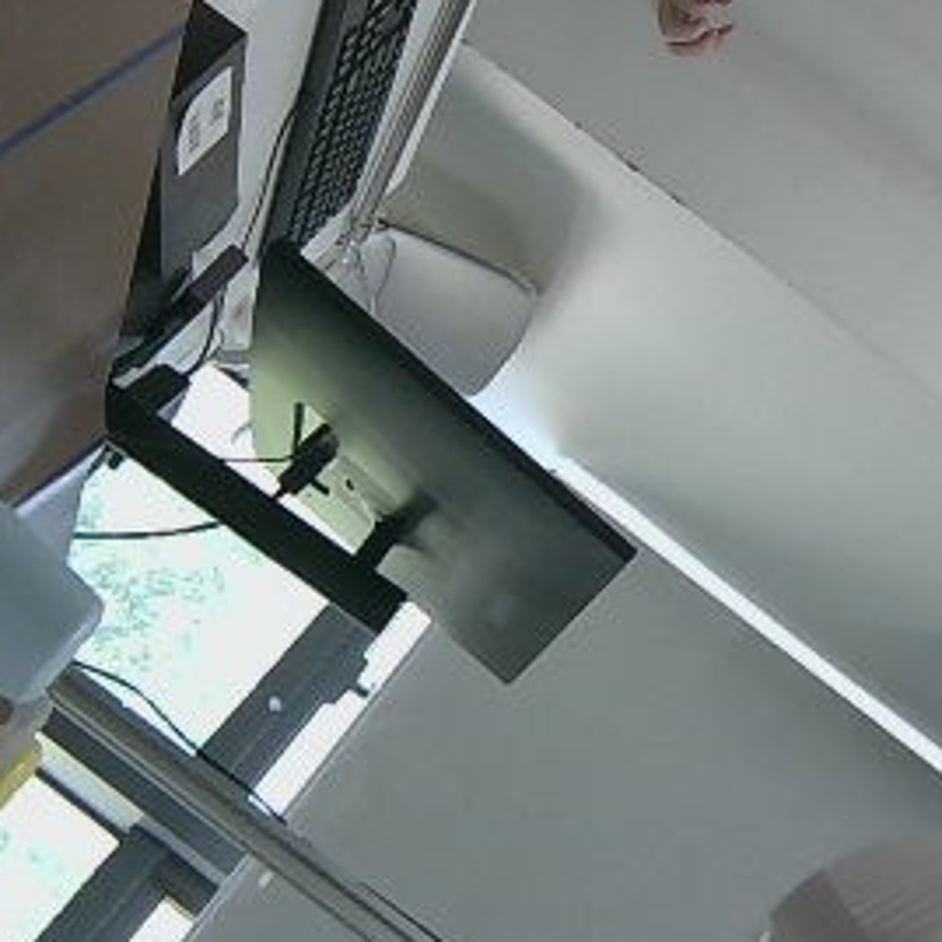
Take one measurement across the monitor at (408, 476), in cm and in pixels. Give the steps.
Real span ≈ 31.6 cm
Endpoints: (250, 337), (571, 619)
Span in the image = √((571 − 250)² + (619 − 337)²) = 427 px
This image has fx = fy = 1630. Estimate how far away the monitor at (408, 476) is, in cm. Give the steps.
Depth = focal length × real span ÷ span in the image = 1630 × 31.6 ÷ 427 = 120.6 cm
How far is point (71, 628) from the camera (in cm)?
71.0
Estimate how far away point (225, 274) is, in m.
1.300
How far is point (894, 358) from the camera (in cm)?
244.7
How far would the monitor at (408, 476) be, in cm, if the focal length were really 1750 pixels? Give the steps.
Depth = focal length × real span ÷ span in the image = 1750 × 31.6 ÷ 427 = 129.5 cm
